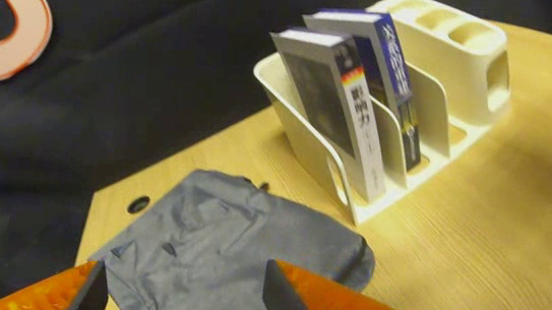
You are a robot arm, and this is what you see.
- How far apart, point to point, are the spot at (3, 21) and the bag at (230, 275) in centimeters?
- 64.0 centimetres.
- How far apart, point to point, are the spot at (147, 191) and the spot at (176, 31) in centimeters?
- 40.1 centimetres.
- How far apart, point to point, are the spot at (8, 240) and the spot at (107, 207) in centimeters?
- 33.6 centimetres.
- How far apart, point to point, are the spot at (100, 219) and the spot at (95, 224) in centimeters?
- 1.8 centimetres.
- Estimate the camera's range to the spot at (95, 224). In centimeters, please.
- 63.1 centimetres.
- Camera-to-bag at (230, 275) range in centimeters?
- 38.2 centimetres.
